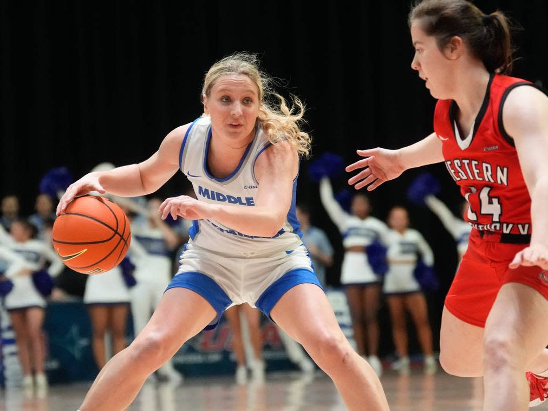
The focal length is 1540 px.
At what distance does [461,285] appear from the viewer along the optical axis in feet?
18.9

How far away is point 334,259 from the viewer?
21211mm

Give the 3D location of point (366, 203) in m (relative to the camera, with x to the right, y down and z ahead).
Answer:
(1.02, -0.02, 16.88)

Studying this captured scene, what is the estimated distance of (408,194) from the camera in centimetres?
1776

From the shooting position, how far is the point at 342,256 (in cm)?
2116

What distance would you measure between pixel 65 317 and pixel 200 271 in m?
9.81

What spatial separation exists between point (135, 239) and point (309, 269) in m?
9.29

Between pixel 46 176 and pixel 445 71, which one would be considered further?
pixel 46 176

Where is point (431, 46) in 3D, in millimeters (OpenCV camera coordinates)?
(543, -547, 5281)

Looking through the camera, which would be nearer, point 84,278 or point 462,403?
point 462,403

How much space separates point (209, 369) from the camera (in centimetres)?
1681

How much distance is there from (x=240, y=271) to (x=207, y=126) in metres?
0.65

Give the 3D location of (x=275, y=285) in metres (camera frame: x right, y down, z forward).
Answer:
(0.01, 0.33, 6.27)

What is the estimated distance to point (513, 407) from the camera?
4592mm

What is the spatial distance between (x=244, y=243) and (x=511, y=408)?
2.07 meters

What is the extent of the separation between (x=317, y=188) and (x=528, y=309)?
53.3ft

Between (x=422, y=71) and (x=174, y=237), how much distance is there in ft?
35.5

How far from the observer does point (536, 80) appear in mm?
18425

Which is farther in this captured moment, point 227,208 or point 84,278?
point 84,278

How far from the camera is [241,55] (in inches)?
268

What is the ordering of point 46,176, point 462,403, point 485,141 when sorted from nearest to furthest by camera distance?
point 485,141 < point 462,403 < point 46,176

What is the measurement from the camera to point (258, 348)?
1597 centimetres

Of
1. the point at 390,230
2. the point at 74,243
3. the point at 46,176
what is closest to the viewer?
the point at 74,243
